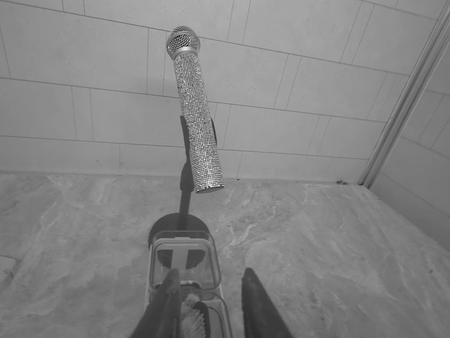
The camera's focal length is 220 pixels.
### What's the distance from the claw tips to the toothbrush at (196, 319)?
around 5.4 centimeters

